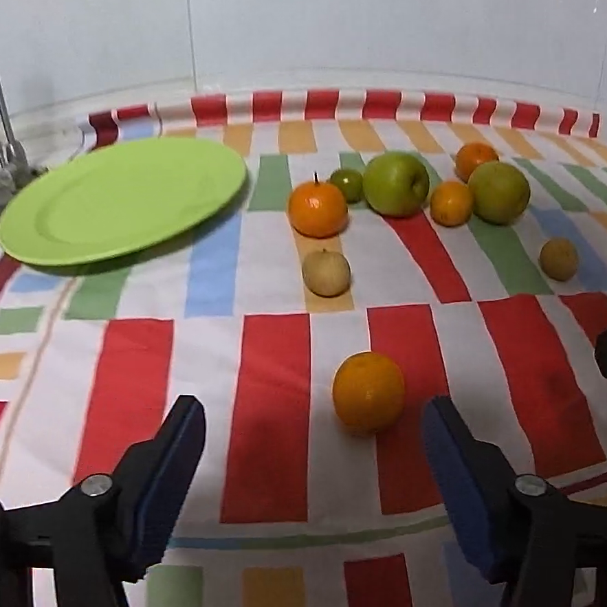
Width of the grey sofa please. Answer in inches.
Not in the image.
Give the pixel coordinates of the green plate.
x=122, y=199
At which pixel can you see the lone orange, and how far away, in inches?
x=368, y=392, 6.6 inches
